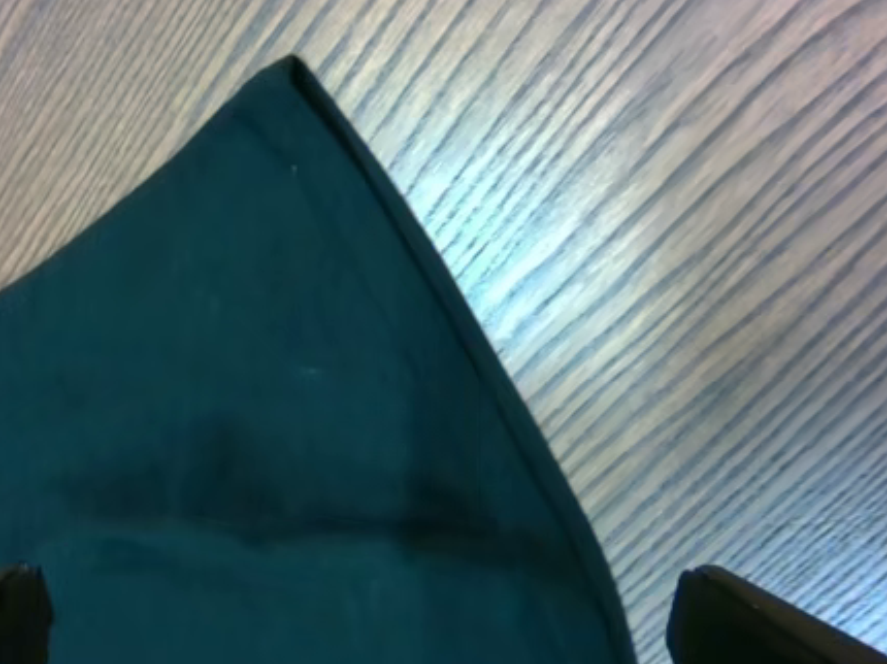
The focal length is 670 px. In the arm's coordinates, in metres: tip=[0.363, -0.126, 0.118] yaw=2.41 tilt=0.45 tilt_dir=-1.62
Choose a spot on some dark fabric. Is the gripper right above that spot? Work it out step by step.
Dark fabric: at (215, 425)
Going straight down, the gripper lands at: (476, 432)
Error right in the picture ≈ -0.096 m
Error up in the picture ≈ -0.004 m
Picture right, in the arm's axes = (cos(yaw), sin(yaw)) = (cos(2.41), sin(2.41)) = (-0.744, 0.668)
Picture up, in the arm's axes = (-sin(yaw), cos(yaw)) = (-0.668, -0.744)
Move = error right * picture right + error up * picture up = -0.096 * (-0.744, 0.668) + (-0.004) * (-0.668, -0.744) = (0.074, -0.061) m
New position = tip + move = (0.363, -0.126) + (0.074, -0.061) = (0.437, -0.187) m
Distance to move = sqrt(0.074^2 + (-0.061)^2) = 0.096 m
Lined up (within 0.02 m)? 0.096 >= 0.02, so no
